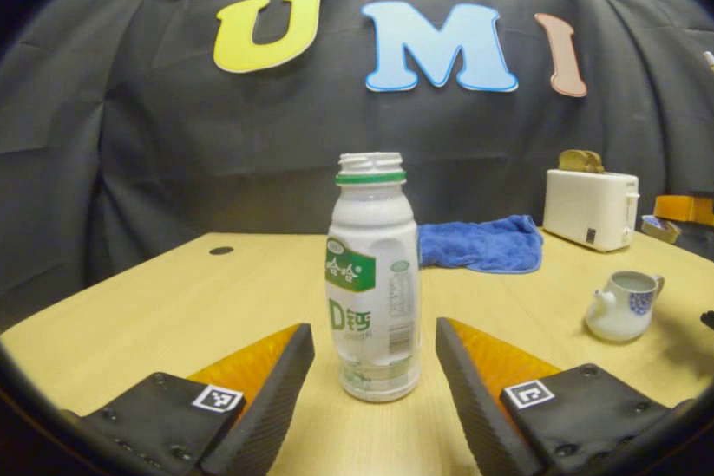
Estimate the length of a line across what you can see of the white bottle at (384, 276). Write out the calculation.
Physical size ≈ 5.4 cm
Edge pixels: (325, 278), (418, 276)
Apparent size = sqrt((418 - 325)^2 + (278 - 276)^2) = 93 px
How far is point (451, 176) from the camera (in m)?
0.614
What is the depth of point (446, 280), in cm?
39.3
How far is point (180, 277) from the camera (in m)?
0.423
